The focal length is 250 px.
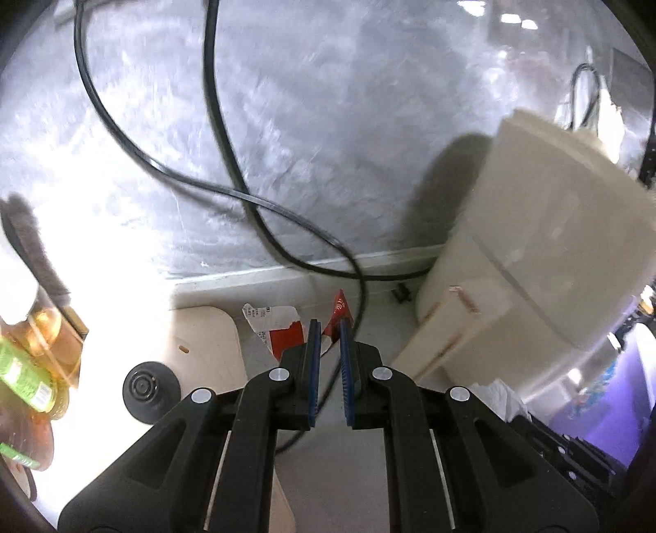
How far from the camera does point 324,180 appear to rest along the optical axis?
205 mm

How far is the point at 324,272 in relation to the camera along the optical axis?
0.839ft

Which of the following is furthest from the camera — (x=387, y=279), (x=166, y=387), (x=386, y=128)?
(x=387, y=279)

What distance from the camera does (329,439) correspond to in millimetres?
174

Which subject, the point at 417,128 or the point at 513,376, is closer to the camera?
the point at 513,376

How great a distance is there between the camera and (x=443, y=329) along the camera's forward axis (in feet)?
0.519

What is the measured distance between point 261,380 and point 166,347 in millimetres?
161

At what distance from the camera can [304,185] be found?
0.203 meters

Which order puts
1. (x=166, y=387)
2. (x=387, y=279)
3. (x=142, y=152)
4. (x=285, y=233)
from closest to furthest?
1. (x=142, y=152)
2. (x=166, y=387)
3. (x=285, y=233)
4. (x=387, y=279)

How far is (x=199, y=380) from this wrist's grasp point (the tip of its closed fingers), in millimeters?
125

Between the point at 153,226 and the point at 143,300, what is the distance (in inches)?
3.29

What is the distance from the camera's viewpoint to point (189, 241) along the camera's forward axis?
19.4 centimetres

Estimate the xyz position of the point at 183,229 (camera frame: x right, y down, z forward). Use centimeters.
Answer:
(-11.9, -2.8, 18.5)

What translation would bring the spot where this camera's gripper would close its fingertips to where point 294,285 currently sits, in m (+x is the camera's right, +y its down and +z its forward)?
(-0.033, -0.013, 0.127)

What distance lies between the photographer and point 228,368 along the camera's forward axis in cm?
18.4

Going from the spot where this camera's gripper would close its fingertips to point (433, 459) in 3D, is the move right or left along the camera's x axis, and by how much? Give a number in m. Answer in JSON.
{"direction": "right", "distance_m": 0.027}

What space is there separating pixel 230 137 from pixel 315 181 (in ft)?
0.262

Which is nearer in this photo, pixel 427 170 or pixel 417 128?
pixel 417 128

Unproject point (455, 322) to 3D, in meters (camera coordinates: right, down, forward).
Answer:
(0.085, 0.039, 0.149)

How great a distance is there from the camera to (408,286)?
0.316 meters

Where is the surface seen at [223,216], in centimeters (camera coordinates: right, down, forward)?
(-8.5, -3.8, 19.3)

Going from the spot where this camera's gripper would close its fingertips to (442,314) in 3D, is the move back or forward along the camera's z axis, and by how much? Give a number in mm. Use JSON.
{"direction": "forward", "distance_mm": 28}

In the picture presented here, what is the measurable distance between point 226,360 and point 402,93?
267mm

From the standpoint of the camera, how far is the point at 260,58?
119 millimetres

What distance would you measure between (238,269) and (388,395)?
0.196 metres

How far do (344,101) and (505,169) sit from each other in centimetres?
13.4

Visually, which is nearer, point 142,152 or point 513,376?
point 142,152
